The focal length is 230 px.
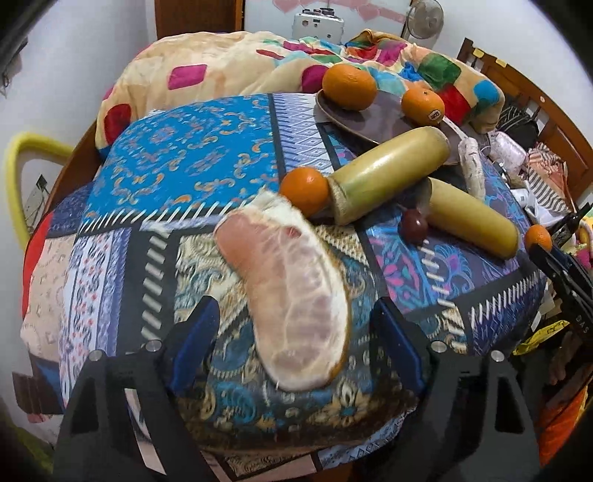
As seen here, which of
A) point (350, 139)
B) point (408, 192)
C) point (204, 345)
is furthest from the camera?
point (350, 139)

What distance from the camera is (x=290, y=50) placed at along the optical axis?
0.647 meters

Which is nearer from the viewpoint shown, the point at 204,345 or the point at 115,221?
the point at 204,345

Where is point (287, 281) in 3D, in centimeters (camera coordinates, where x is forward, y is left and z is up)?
(10.2, 0.5, -1.9)

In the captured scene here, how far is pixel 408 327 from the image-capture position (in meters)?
0.080

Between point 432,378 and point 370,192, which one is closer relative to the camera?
point 432,378

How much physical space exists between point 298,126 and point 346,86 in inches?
2.87

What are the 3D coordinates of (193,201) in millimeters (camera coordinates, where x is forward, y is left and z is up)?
(154, 77, 28)

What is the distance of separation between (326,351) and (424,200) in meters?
0.128

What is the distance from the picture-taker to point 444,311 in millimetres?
118

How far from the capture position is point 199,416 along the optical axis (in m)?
0.080

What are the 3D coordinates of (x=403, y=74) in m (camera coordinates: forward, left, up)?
(0.581, -0.372, 0.577)

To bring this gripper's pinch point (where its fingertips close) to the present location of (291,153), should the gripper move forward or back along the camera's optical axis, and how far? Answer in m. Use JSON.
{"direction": "forward", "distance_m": 0.063}

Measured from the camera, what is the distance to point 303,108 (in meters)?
0.242

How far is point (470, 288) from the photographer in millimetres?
128

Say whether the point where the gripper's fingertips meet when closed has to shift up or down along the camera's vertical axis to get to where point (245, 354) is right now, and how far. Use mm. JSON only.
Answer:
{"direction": "down", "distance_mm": 22}

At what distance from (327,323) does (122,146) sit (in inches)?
11.37

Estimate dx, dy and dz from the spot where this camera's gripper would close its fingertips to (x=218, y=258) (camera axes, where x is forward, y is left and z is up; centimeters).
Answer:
(0.0, 4.7, 2.3)

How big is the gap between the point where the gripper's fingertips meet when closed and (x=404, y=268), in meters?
0.072

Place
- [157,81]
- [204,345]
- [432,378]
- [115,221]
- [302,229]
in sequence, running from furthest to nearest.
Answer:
[157,81], [115,221], [302,229], [204,345], [432,378]

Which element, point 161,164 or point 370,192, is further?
point 161,164

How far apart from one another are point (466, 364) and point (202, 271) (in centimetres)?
13.6

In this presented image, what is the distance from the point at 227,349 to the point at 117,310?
76 mm

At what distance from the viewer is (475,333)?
110 mm

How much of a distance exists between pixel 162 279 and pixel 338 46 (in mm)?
1165

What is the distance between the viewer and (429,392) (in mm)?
46

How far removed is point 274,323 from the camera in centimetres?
9.8
